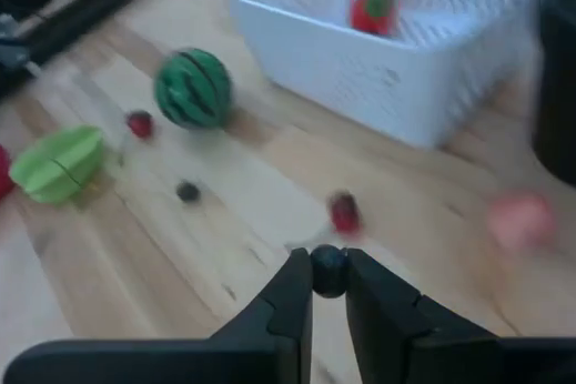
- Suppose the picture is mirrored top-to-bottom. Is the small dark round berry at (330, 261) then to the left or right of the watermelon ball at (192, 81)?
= right
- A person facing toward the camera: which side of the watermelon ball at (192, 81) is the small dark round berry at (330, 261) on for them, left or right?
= left
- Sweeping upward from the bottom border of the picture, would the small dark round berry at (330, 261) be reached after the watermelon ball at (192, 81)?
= no
